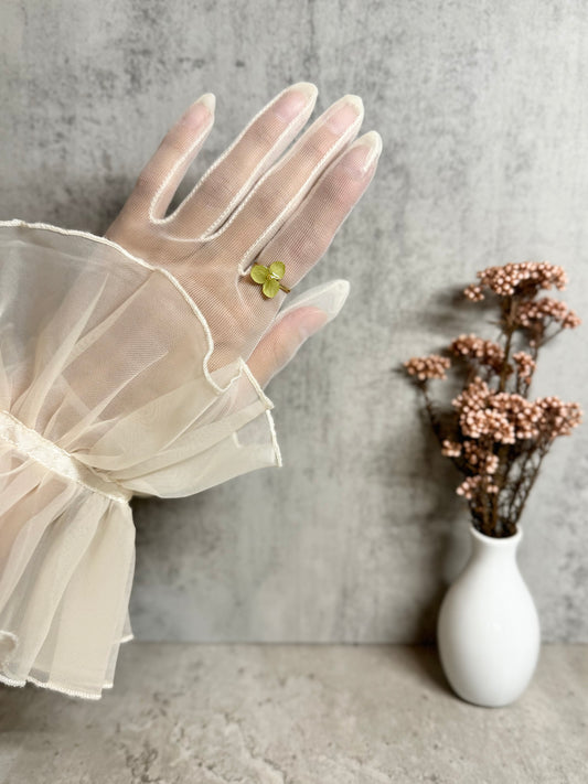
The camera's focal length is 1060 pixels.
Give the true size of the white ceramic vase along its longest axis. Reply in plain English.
10.9 centimeters end to end.
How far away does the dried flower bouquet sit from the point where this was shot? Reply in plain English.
It's about 67.6 centimeters away.
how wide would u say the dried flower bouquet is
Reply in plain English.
My estimate is 10.8 centimeters.
